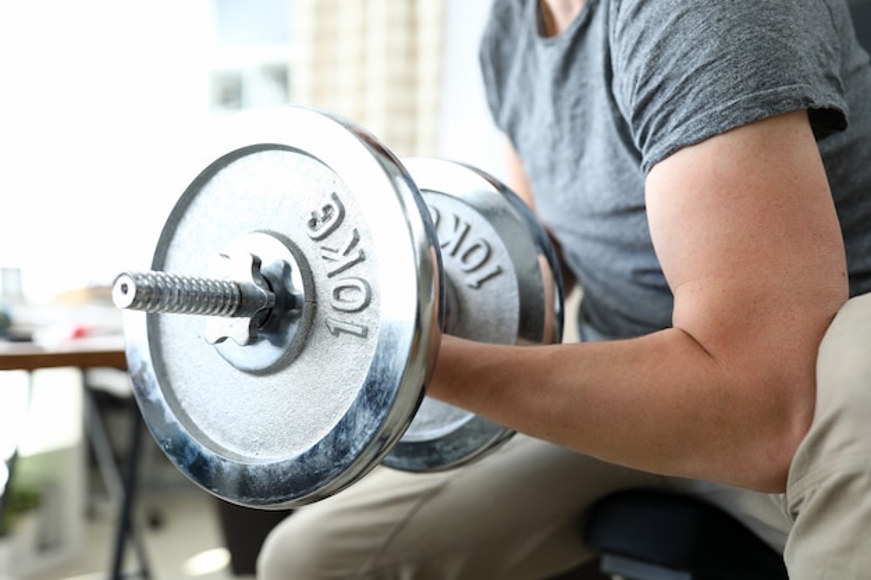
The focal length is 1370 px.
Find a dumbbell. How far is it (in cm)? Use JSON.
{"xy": [326, 310], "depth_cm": 86.5}
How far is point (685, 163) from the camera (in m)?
0.853
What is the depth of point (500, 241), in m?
1.074
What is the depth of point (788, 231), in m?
0.823
